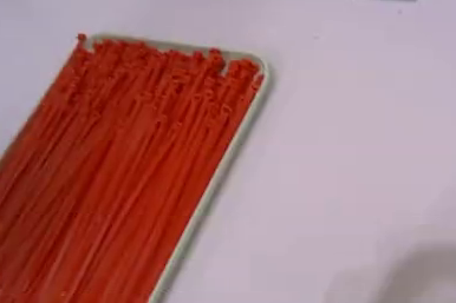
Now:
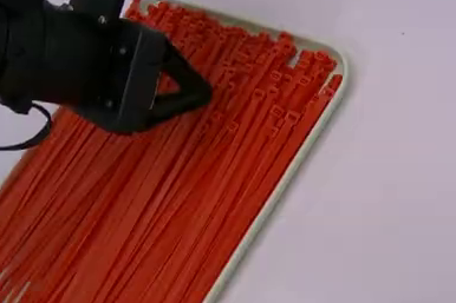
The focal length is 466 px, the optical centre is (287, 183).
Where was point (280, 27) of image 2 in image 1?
[209, 45]
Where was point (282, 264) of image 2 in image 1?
[231, 228]
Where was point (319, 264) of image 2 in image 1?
[261, 221]
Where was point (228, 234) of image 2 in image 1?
[182, 210]
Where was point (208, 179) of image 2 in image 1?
[160, 171]
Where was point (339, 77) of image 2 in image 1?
[262, 76]
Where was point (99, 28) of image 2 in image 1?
moved
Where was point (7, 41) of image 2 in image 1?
moved
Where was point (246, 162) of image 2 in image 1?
[191, 151]
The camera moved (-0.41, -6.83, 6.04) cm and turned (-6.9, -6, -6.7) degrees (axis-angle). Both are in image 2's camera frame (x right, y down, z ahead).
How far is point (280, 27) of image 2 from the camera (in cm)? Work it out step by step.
Match in image 1: (209, 45)
Lens distortion: small
Corrected for the turn = (209, 45) rotated by (6.9, 6, 6.7) degrees = (277, -22)
Disparity in y = -22 − 27 = -49 px
Pixels from centre = -22 − 183 = -205 px
Depth = (focal length × move down − pixels from centre × move ahead) / disparity = (466 × (-6.83) − (-205) × 6.04) / (-49) = (-3182.78 − (-1238.2)) / (-49) = -1944.58 / (-49) = 39.7 cm
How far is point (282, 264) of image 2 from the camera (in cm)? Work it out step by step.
Match in image 1: (231, 228)
Lens distortion: small
Corrected for the turn = (231, 228) rotated by (6.9, 6, 6.7) degrees = (279, 168)
Disparity in y = 168 − 264 = -96 px
Pixels from centre = 168 − 183 = -15 px
Depth = (focal length × move down − pixels from centre × move ahead) / disparity = (466 × (-6.83) − (-15) × 6.04) / (-96) = (-3182.78 − (-90.6)) / (-96) = -3092.18 / (-96) = 32.2 cm
